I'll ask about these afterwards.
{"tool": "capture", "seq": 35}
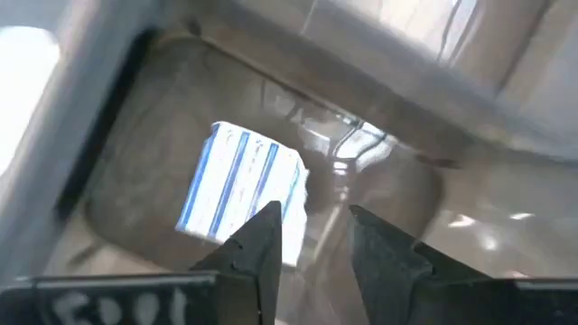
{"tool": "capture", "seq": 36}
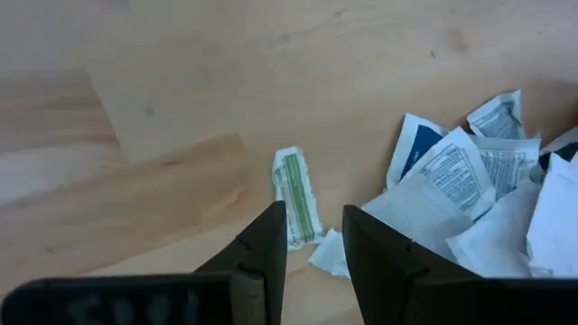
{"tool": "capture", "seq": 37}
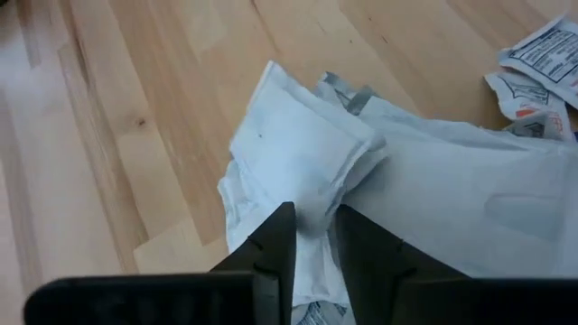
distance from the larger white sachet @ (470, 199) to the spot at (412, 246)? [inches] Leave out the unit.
1.3

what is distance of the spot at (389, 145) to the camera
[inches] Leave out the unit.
4.1

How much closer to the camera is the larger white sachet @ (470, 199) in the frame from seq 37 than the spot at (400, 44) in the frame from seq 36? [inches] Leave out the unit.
2.1

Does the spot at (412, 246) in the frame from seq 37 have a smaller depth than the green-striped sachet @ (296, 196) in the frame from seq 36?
yes

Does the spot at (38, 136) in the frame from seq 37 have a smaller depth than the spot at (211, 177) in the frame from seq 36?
no

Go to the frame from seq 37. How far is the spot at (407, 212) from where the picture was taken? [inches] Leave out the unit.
3.8

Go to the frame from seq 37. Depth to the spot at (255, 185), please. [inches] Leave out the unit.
5.0

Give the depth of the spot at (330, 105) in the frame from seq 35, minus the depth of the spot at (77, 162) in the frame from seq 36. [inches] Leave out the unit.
1.3

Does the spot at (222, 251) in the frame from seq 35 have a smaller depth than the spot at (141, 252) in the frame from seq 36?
yes

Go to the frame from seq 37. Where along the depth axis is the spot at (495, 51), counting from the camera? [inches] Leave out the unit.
5.4

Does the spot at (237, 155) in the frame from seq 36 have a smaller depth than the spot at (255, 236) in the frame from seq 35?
no

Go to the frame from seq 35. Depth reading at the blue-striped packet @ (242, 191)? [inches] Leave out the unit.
5.8

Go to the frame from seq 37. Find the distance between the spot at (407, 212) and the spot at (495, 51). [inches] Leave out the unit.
3.9

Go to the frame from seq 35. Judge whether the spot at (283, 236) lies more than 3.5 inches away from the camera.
yes

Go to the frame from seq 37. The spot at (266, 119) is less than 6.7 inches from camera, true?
yes

